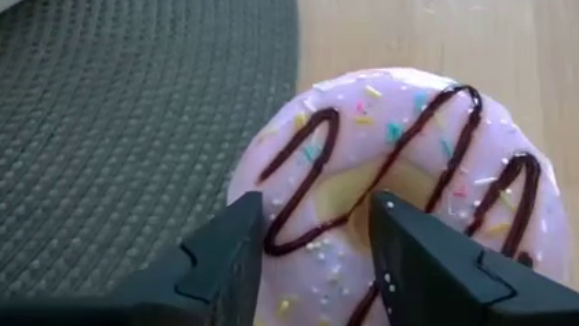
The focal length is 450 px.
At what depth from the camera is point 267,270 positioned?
0.324 feet

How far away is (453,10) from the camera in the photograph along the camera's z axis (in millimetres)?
169

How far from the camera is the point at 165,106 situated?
14.2 centimetres

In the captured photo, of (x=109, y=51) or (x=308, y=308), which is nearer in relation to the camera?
(x=308, y=308)

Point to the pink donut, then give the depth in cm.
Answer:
(417, 139), 10.4 cm

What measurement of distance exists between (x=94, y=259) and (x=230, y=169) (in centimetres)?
4.6

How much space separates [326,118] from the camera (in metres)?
0.11

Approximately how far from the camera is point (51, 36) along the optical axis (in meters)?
0.15

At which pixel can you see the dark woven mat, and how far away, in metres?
[50,146], 0.134 metres

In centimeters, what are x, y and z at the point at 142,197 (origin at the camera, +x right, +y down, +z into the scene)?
(-4.3, 1.0, 13.0)

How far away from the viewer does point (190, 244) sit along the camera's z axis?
7.6 cm

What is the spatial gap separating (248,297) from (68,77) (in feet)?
0.33

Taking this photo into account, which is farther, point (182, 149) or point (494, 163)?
point (182, 149)

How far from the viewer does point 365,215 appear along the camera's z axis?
105 millimetres

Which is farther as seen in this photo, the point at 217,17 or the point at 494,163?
the point at 217,17

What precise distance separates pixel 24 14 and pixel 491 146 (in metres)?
0.16

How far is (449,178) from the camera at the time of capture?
0.10 meters

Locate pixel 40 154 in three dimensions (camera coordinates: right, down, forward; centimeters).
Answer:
(-7.6, -0.3, 13.2)
